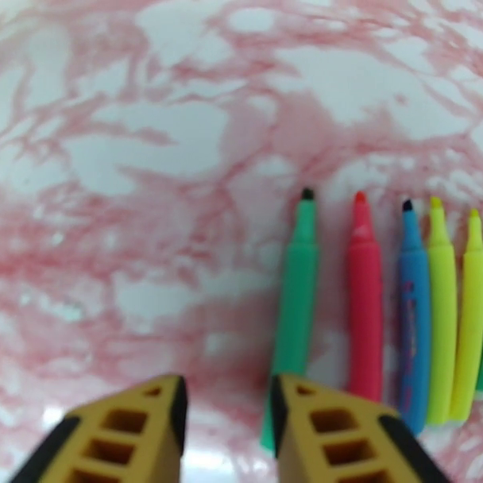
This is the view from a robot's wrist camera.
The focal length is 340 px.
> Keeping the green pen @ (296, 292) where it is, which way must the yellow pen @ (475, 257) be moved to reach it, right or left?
Left
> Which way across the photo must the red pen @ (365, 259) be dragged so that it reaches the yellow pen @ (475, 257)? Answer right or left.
Right
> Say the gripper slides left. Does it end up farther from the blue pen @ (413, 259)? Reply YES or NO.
YES
